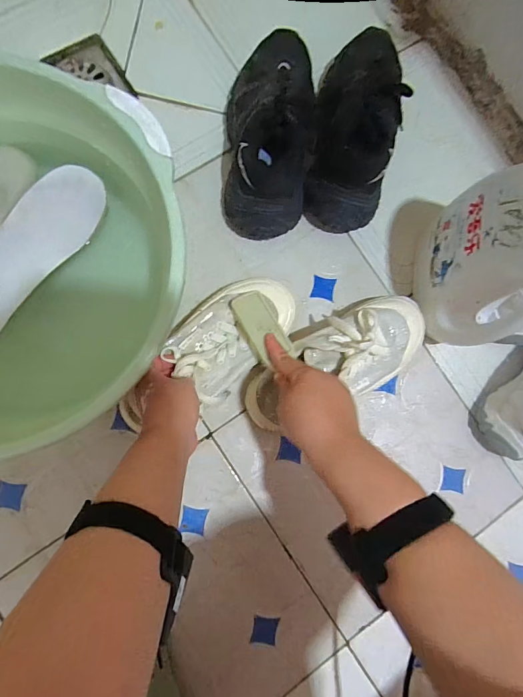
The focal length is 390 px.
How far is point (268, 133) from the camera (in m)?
0.431
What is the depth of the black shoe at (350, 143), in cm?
49.1
